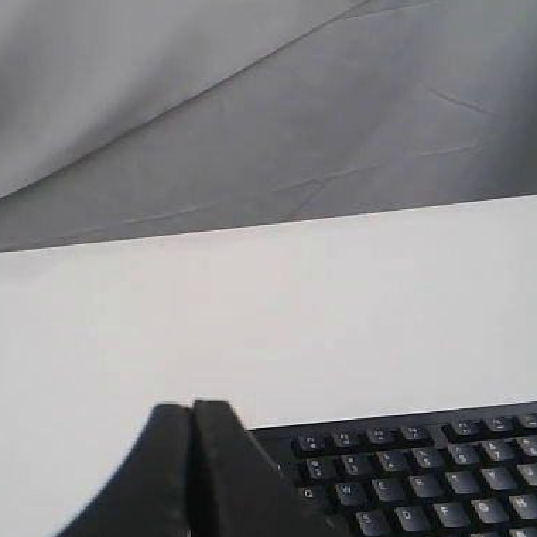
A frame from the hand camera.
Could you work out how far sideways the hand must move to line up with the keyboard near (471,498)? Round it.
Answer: right 5 in
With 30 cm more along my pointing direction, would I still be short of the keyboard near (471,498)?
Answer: no
